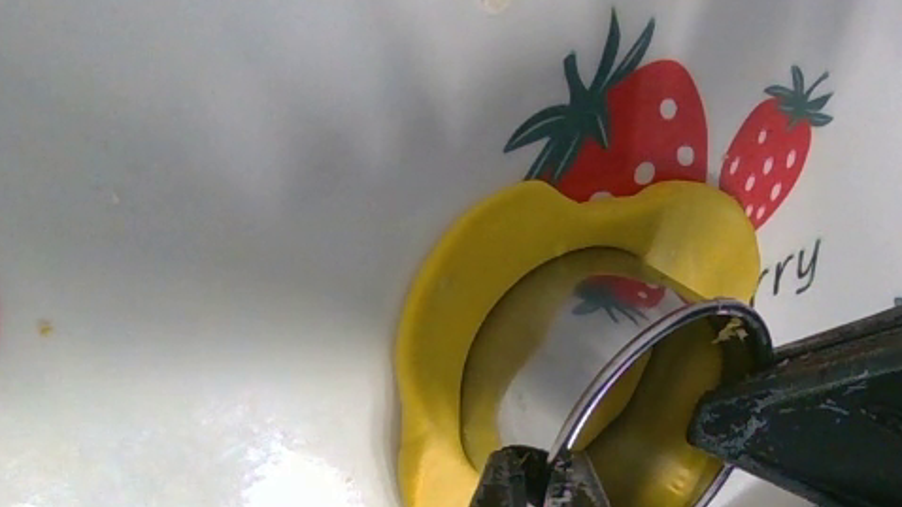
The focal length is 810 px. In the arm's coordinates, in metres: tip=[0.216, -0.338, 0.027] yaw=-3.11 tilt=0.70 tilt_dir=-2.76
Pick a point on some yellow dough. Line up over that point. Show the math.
Yellow dough: pixel (429, 368)
Spot straight below the gripper: (494, 428)
Offset right in the picture: about -0.010 m
Offset up in the picture: about 0.015 m
Picture right, in the arm's axes = (cos(yaw), sin(yaw)) = (cos(-3.11), sin(-3.11)) = (-1.000, -0.032)
Picture up, in the arm's axes = (-sin(yaw), cos(yaw)) = (0.032, -1.000)
Move = offset right * picture right + offset up * picture up = -0.010 * (-1.000, -0.032) + 0.015 * (0.032, -1.000) = (0.010, -0.015) m
Target = tip + move = (0.216, -0.338) + (0.010, -0.015) = (0.226, -0.353) m
Length of the move = sqrt(0.010^2 + (-0.015)^2) = 0.018 m
Lined up already (within 0.02 m)? 0.018 < 0.02, so yes
